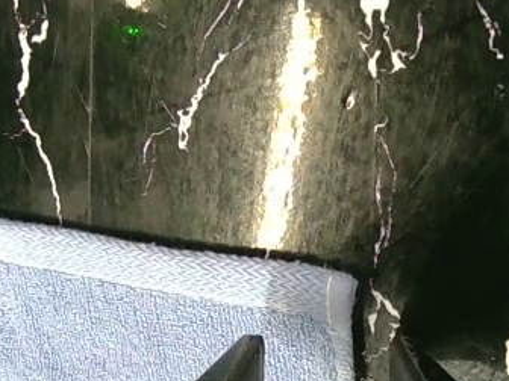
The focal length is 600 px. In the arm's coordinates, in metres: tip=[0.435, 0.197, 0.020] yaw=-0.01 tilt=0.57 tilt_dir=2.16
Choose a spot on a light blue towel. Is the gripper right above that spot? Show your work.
Light blue towel: pixel (17, 340)
Spot straight below the gripper: (335, 334)
Error right in the image: about -0.115 m
Error up in the image: about -0.023 m
Image right, in the arm's axes = (cos(yaw), sin(yaw)) = (cos(-0.01), sin(-0.01)) = (1.000, -0.010)
Image up, in the arm's axes = (-sin(yaw), cos(yaw)) = (0.010, 1.000)
Move = error right * image right + error up * image up = -0.115 * (1.000, -0.010) + (-0.023) * (0.010, 1.000) = (-0.115, -0.022) m
New position = tip + move = (0.435, 0.197) + (-0.115, -0.022) = (0.320, 0.175) m
Distance to move = sqrt((-0.115)^2 + (-0.022)^2) = 0.117 m
Lined up (within 0.02 m)? 0.117 >= 0.02, so no
